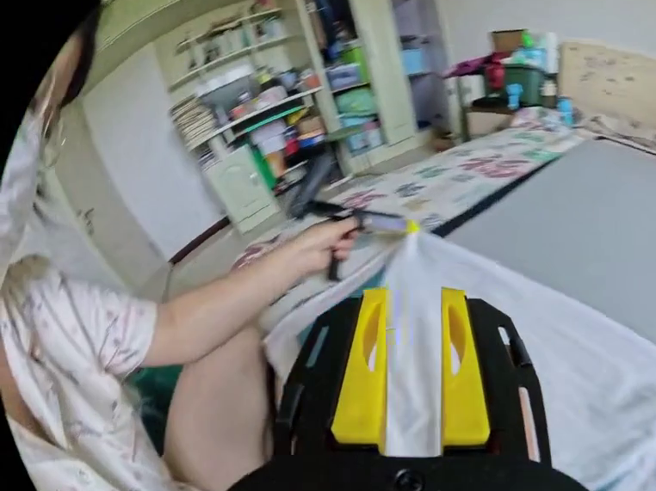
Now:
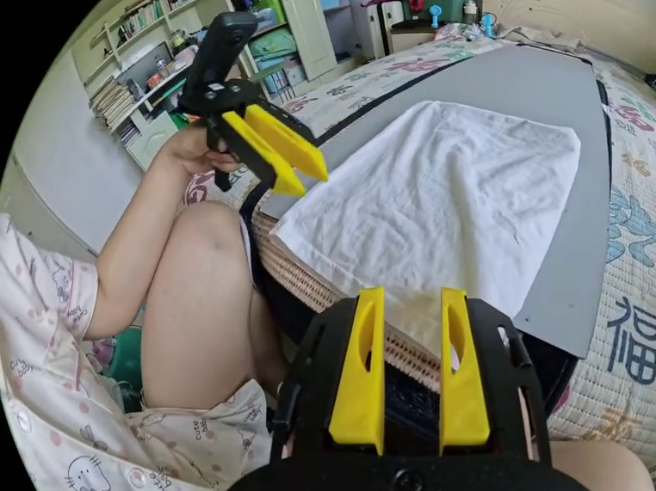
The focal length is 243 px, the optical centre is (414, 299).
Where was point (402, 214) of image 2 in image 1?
hidden
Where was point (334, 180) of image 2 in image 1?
hidden
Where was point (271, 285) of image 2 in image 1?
hidden
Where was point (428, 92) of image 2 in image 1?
[511, 228]
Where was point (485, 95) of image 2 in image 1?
[578, 246]
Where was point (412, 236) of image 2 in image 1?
out of view
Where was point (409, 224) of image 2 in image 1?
hidden
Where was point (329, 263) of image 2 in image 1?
out of view
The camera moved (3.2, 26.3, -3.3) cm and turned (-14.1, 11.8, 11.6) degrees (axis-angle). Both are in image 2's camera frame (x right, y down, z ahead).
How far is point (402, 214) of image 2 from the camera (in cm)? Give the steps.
Match in image 1: hidden, so can't triangulate
Depth ≈ 34.1 cm
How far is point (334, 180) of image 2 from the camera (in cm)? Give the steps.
Match in image 1: hidden, so can't triangulate
Depth ≈ 39.3 cm
